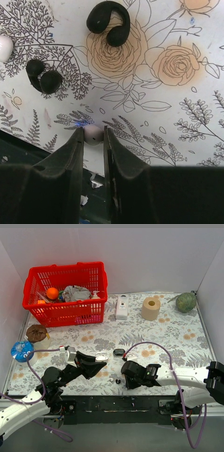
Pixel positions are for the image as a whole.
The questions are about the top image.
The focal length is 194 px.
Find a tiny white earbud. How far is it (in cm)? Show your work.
Location: (93, 134)
Opposite edges: (93, 125), (93, 145)
Size in the image = 145 - 125 = 20 px
True size ≈ 1.7 cm
Depth = focal length × true size / size in the image = 194 × 1.7 / 20 = 16.5 cm
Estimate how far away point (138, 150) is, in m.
0.157
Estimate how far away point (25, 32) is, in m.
0.136
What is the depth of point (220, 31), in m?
0.111
